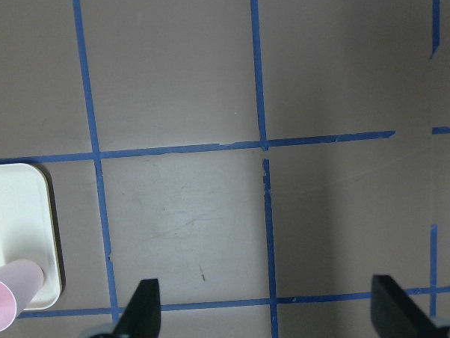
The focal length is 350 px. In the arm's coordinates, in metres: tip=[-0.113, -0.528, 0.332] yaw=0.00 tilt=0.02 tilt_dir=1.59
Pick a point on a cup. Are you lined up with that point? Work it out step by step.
Cup: at (19, 280)
Spot straight below the gripper: (247, 178)
Gap right in the image ≈ -0.307 m
Gap up in the image ≈ -0.124 m
Image right, in the arm's axes = (cos(yaw), sin(yaw)) = (cos(0.00), sin(0.00)) = (1.000, 0.000)
Image up, in the arm's axes = (-sin(yaw), cos(yaw)) = (0.000, 1.000)
Move = gap right × image right + gap up × image up = -0.307 × (1.000, 0.000) + (-0.124) × (0.000, 1.000) = (-0.307, -0.124) m
New position = tip + move = (-0.113, -0.528) + (-0.307, -0.124) = (-0.420, -0.652) m
Distance to move = √((-0.307)² + (-0.124)²) = 0.331 m
Lined up (within 0.02 m)? 0.331 ≥ 0.02, so no
